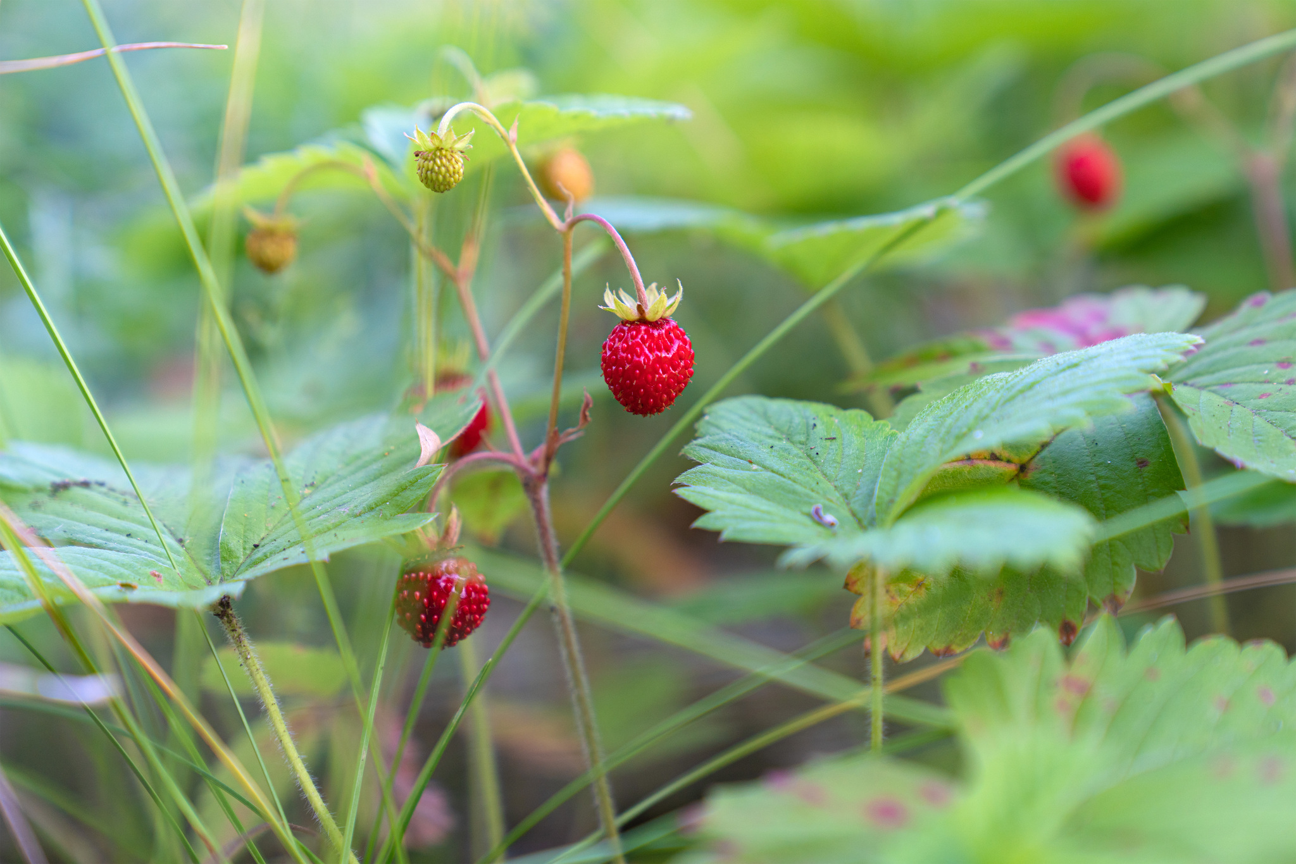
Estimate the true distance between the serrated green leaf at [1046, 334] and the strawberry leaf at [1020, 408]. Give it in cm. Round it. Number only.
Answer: 5
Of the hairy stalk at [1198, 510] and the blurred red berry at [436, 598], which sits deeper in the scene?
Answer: hairy stalk
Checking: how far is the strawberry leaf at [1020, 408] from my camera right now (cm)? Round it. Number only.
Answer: 11
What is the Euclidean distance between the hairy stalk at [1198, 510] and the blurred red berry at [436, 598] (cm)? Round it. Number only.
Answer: 10
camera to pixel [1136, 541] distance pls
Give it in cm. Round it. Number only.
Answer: 13
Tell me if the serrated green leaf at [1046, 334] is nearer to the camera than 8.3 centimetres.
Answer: No.
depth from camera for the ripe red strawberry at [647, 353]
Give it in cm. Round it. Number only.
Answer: 12
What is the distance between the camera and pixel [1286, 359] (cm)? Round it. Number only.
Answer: 13
